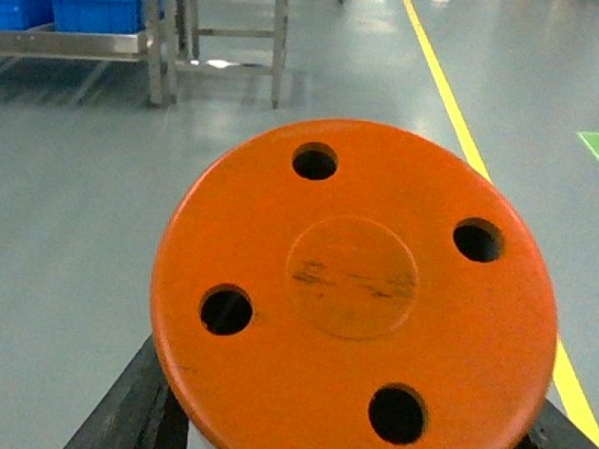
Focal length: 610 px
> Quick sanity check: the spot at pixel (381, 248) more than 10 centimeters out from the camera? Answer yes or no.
No
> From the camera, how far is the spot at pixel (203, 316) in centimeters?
Around 6.6 centimeters
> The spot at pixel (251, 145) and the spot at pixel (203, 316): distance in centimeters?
Around 2.1 centimeters
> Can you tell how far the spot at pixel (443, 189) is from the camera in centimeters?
Around 7.0 centimeters
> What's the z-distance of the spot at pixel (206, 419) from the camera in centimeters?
Around 6.4 centimeters
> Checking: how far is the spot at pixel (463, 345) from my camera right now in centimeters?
Around 6.7 centimeters
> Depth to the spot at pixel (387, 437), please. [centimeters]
Around 6.8 centimeters
